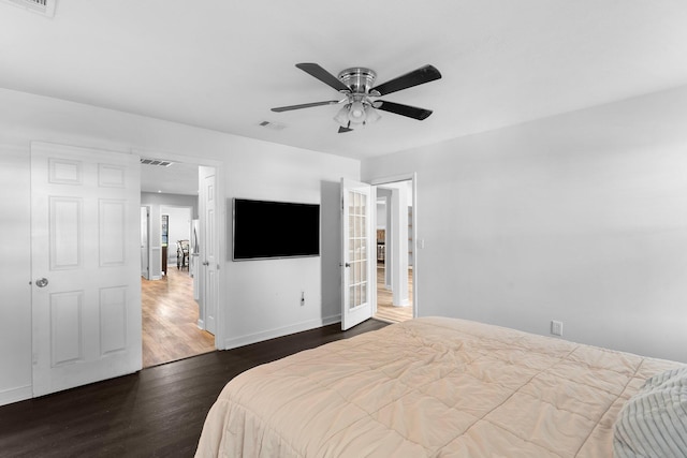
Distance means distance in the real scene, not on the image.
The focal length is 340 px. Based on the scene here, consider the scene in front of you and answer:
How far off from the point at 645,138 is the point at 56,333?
5149 millimetres

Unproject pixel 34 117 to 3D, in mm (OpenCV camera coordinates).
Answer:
(-2519, -911, 2773)

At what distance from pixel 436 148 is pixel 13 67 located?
3941mm

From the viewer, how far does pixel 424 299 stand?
4352mm

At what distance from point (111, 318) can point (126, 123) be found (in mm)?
1815

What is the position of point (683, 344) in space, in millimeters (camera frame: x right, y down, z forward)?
(2623, 895, 2623)

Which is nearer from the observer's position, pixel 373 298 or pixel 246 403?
pixel 246 403

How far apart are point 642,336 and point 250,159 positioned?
4.17 metres

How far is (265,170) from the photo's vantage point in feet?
13.8

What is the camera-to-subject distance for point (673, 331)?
2.66m

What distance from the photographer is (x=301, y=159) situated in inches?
179

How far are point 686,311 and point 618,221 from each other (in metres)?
0.81

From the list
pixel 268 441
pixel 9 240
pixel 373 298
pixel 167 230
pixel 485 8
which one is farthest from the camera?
pixel 167 230

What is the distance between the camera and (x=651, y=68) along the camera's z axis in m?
2.34

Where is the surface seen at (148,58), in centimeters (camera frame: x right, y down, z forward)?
(-127, -111, 221)

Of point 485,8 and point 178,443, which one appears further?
point 178,443

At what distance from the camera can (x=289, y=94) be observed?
2783 mm

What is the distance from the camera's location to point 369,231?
516 cm

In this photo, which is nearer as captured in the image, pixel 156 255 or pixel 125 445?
pixel 125 445

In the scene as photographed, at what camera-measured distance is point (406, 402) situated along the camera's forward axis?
1.33 metres

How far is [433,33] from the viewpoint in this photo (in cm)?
193

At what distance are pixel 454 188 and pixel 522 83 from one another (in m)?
1.63

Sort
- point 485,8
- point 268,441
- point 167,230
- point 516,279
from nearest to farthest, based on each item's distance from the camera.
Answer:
point 268,441 → point 485,8 → point 516,279 → point 167,230
